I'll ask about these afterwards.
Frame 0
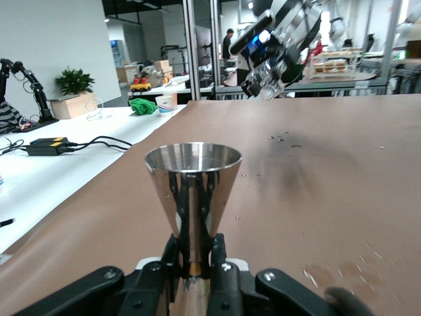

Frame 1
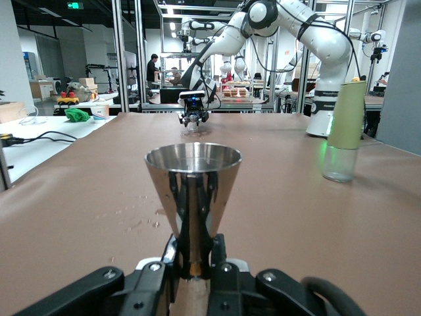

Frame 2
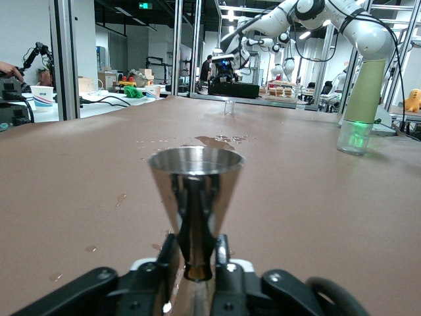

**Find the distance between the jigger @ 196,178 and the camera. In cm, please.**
10.0

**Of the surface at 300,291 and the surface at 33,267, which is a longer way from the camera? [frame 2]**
surface at 33,267

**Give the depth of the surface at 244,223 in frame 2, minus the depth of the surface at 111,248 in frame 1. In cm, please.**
-7.7

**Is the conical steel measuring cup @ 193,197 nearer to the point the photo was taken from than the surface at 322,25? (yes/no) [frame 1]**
Yes

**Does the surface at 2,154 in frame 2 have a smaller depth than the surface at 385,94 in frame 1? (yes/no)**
Yes

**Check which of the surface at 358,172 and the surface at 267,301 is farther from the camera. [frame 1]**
surface at 358,172

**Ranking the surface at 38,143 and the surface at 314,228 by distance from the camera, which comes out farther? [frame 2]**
surface at 38,143

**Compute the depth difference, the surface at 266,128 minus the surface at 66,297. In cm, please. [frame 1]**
115.6

